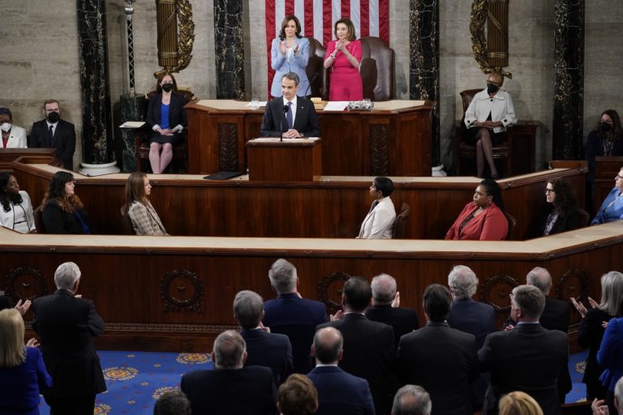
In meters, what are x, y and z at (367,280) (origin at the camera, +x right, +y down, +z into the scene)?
(0.45, 0.59, 16.12)

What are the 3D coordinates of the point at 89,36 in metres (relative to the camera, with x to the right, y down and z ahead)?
(-3.05, -2.35, 27.48)

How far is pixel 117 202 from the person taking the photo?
20.6 m

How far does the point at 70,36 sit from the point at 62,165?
3343 mm

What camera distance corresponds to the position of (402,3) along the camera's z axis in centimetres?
2806

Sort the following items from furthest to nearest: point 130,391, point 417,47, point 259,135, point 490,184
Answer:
point 417,47 > point 259,135 > point 490,184 > point 130,391

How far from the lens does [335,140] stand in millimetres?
22859

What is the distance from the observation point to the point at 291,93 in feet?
68.6

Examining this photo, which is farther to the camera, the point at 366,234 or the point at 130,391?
the point at 366,234

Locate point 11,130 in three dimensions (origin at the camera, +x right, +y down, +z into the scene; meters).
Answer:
(-3.95, -1.02, 26.34)

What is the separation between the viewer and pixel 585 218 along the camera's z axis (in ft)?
62.1

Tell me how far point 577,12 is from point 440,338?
15.8 meters

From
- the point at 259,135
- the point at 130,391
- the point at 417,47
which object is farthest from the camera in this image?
the point at 417,47

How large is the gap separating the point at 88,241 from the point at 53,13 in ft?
38.3

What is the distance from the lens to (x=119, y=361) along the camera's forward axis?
649 inches

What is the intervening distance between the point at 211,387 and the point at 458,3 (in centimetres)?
1840

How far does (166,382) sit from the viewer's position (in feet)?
50.9

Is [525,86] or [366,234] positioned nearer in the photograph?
[366,234]

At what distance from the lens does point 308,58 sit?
2680cm

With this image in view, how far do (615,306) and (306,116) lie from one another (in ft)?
30.0

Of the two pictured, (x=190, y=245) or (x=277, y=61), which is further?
(x=277, y=61)

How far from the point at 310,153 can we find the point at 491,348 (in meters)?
8.49

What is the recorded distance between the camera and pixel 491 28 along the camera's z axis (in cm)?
2717
